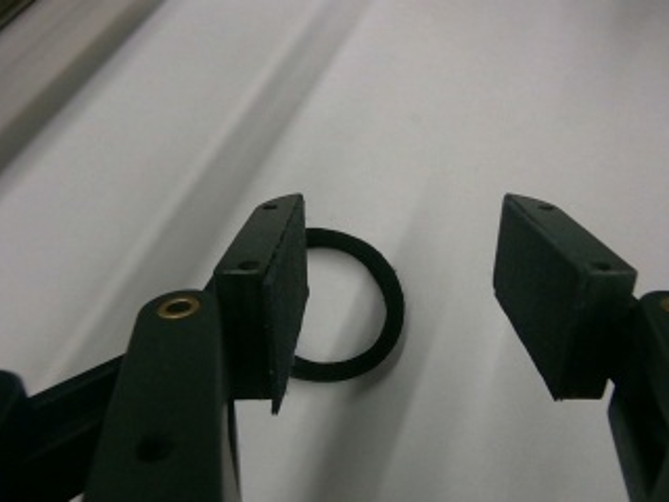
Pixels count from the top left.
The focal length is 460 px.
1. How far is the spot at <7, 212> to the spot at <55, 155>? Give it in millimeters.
23 millimetres.
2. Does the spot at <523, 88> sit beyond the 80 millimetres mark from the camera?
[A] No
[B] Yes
B
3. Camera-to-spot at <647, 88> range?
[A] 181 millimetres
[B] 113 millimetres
A
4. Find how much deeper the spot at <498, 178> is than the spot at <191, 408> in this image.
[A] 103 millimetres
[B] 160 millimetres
A
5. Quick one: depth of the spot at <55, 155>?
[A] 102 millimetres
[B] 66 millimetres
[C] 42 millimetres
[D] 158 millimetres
D
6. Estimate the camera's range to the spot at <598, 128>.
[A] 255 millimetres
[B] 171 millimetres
B
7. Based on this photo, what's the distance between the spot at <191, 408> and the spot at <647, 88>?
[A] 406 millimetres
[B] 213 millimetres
B
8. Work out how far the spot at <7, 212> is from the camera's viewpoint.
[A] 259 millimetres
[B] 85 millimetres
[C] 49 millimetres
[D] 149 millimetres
D
